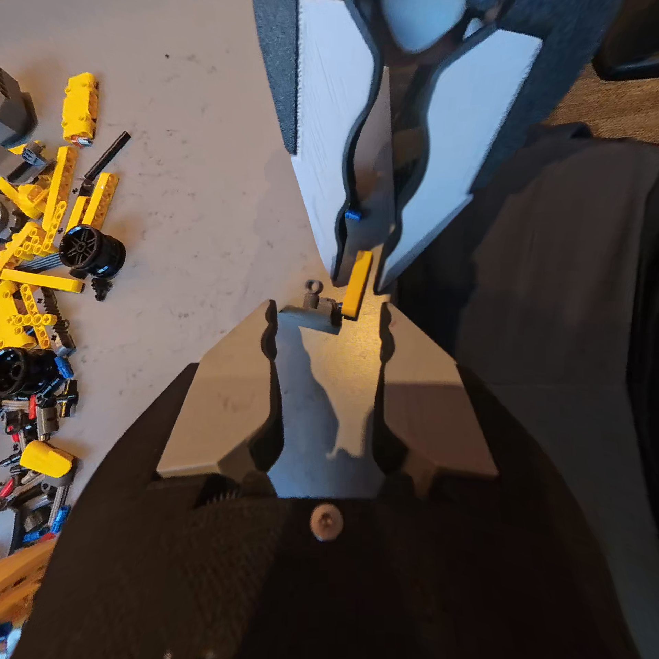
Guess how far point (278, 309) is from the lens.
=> Its depth is about 168 mm.
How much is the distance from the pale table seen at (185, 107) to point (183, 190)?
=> Somewhere around 71 mm.
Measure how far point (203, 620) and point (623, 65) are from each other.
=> Around 356 mm.
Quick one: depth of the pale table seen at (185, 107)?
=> The pale table seen at (185, 107) sits about 209 mm away.
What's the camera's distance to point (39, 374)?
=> Looks like 180 mm.
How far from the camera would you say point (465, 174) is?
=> It's 99 mm away.
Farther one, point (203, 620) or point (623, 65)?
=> Point (623, 65) is further.
